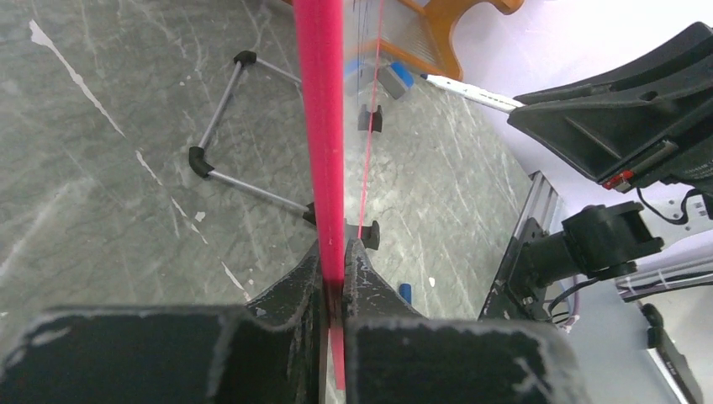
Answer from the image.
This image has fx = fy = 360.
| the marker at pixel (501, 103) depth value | 0.253 metres. |
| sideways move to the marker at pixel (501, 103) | Right: 0.107 metres. |
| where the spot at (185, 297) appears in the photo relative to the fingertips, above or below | Below. |
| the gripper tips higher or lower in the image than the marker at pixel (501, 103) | Lower. |
